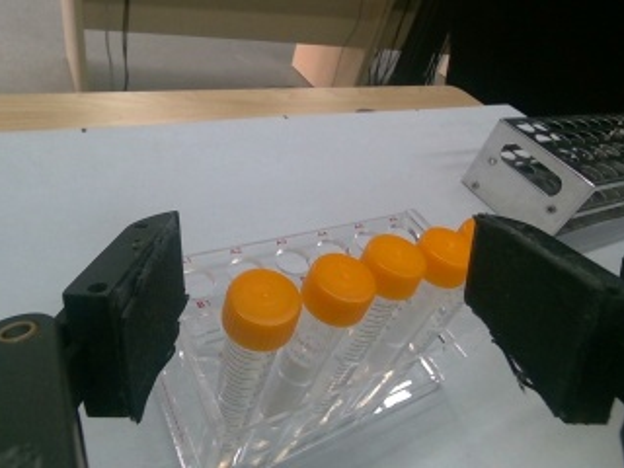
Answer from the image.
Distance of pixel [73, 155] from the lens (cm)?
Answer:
Estimated at 31.5cm.
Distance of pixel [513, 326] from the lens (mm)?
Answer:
Looks like 88mm.
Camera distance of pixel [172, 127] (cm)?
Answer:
37.9cm from the camera.
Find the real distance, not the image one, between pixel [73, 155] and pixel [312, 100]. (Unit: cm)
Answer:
Approximately 31.9cm.
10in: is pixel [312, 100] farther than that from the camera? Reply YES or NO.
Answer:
YES
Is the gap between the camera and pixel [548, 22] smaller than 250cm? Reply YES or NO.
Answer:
YES
